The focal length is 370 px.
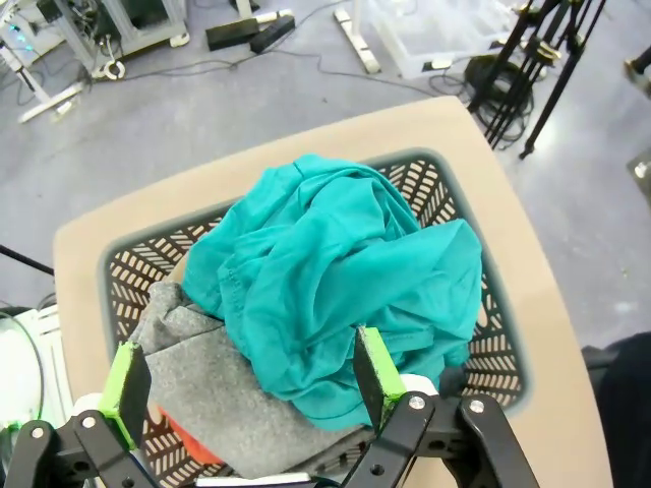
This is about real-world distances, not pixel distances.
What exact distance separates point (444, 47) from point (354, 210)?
5.619ft

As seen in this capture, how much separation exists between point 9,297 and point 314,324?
1879mm

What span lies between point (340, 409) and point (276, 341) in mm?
64

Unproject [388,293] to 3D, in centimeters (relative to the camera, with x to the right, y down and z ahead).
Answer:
(3.0, 2.0, 17.7)

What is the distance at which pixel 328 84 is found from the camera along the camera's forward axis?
59.31 inches

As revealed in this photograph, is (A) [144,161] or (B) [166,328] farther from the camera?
(A) [144,161]

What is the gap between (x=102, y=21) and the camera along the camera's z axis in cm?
140.0

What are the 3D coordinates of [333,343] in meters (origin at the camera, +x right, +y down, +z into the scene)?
(0.004, 0.048, 0.192)

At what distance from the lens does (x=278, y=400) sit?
21.7 centimetres

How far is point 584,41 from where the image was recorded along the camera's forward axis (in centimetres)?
71.3

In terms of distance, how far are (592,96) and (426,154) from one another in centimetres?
198.4

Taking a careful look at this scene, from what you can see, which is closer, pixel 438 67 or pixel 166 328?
pixel 166 328

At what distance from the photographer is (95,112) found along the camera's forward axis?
1.540 metres

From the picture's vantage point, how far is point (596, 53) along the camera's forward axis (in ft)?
5.294

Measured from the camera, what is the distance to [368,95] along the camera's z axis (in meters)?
1.486

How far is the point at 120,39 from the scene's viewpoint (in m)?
1.486

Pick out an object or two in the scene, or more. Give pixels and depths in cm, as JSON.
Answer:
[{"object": "grey T-shirt", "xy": [209, 390], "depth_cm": 20.7}, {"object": "teal T-shirt", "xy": [336, 276], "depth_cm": 17.4}]

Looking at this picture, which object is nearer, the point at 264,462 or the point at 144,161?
the point at 264,462
